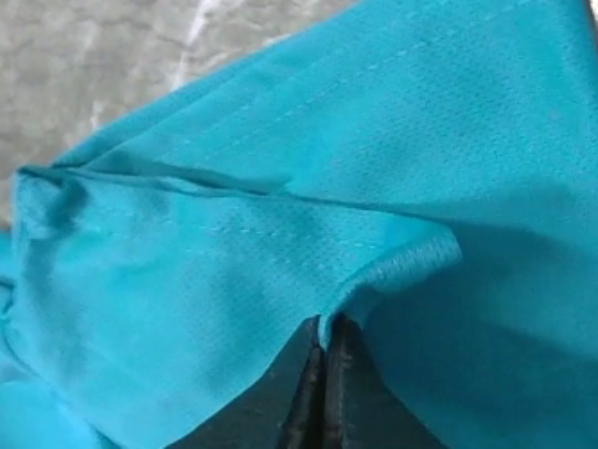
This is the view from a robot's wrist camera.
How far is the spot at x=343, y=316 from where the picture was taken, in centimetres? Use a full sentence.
The distance from the camera to the spot at x=343, y=316 is 15 centimetres.
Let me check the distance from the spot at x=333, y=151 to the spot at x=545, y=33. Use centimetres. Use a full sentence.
From the spot at x=333, y=151 to the spot at x=545, y=33 it is 5 centimetres.
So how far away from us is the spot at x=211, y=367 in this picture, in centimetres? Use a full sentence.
In this image, the depth of the spot at x=211, y=367 is roughly 19 centimetres.
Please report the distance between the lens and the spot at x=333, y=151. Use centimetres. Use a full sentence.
The depth of the spot at x=333, y=151 is 16 centimetres.
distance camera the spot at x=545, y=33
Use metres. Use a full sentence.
The range from the camera to the spot at x=545, y=33 is 0.13 metres.
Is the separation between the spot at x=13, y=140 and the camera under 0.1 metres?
no
